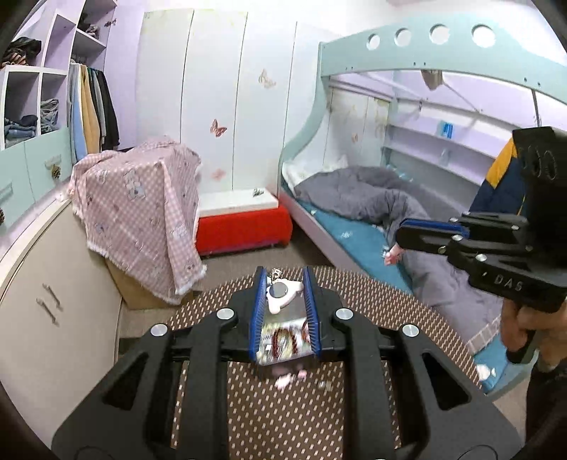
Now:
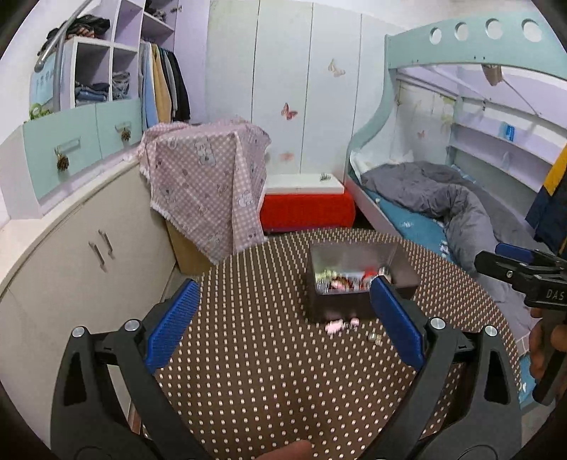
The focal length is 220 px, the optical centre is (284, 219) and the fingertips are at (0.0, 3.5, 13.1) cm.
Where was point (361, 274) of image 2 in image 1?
[303, 320]
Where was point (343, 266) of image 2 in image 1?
[284, 314]
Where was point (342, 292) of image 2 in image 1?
[286, 359]
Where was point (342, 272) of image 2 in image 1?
[283, 322]
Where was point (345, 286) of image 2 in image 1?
[287, 341]
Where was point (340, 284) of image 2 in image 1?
[282, 339]
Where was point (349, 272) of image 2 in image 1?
[290, 320]
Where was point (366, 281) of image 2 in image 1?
[308, 330]
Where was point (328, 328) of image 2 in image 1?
[278, 383]
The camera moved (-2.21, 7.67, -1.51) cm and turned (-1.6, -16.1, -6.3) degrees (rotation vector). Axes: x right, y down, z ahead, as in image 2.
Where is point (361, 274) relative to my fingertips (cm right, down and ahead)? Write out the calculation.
Match in image 1: (303, 320)
Lens distortion: too large to triangulate
Depth by eye ≈ 33.9 cm
Right of the camera ≈ 12.7 cm
Down from the camera ≈ 9.1 cm
From the fingertips = (right, down, depth) - fingertips = (12.7, 9.1, 33.9) - (0.0, 3.5, 13.1) = (12.7, 5.6, 20.8) cm
If I closed now, would that point be between the fingertips? no
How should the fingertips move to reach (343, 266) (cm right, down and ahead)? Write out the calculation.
Match in image 1: (284, 314)
Lens distortion: too large to triangulate
Depth by eye ≈ 33.1 cm
Right of the camera ≈ 9.3 cm
Down from the camera ≈ 7.4 cm
From the fingertips = (right, down, depth) - fingertips = (9.3, 7.4, 33.1) - (0.0, 3.5, 13.1) = (9.3, 3.9, 20.0) cm
If I closed now, would that point be between the fingertips? no
